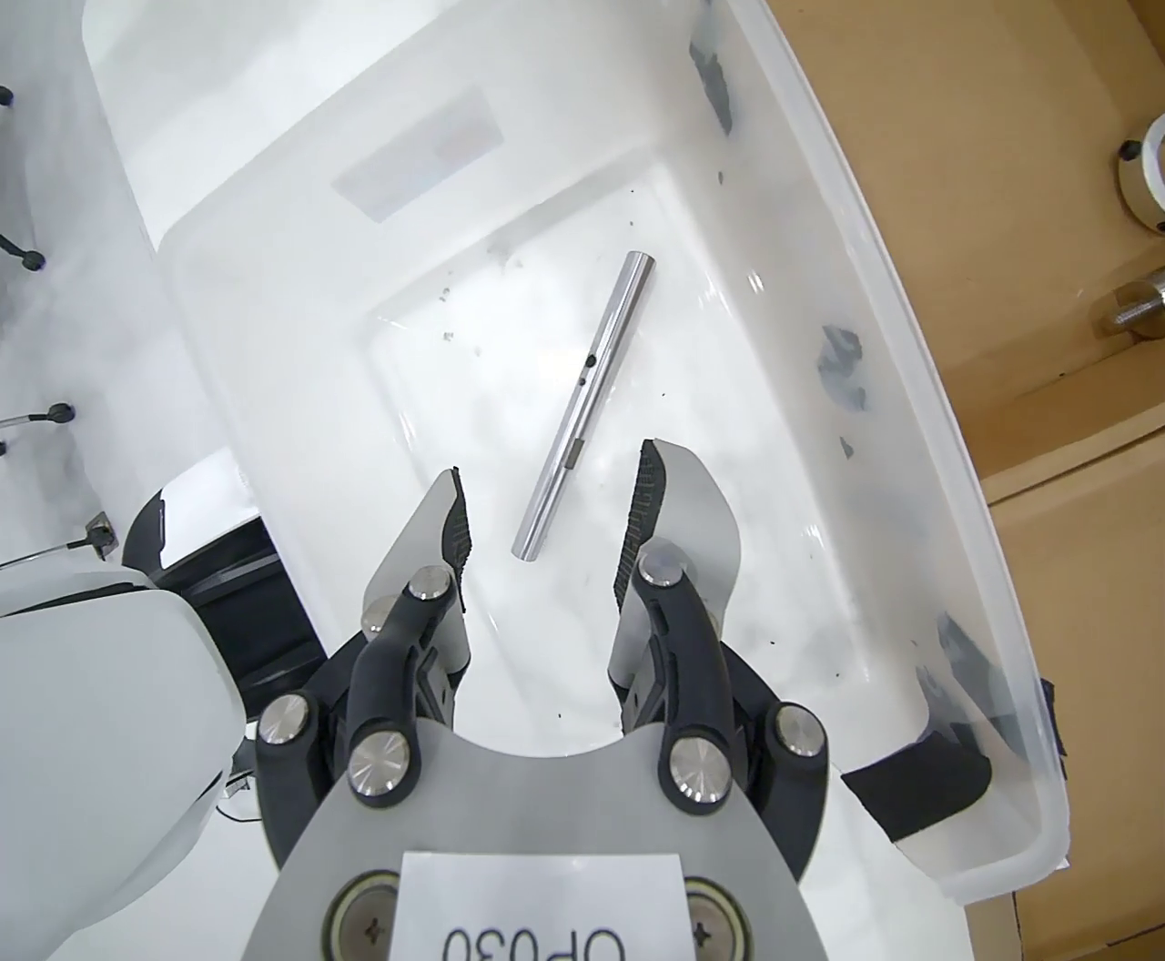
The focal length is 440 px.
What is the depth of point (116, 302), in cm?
107.4
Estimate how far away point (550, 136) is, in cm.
18.1
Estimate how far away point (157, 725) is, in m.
0.270
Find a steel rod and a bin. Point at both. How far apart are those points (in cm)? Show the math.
Steel rod: at (586, 399), depth ≈ 21.5 cm
Bin: at (875, 298), depth ≈ 10.2 cm
Offset across the image ≈ 6.4 cm
Depth offset = 21.5 - 10.2 = 11.3 cm
Total distance = √(offset across the image² + depth offset²) = √(6.4² + 11.3²) = 13.0 cm
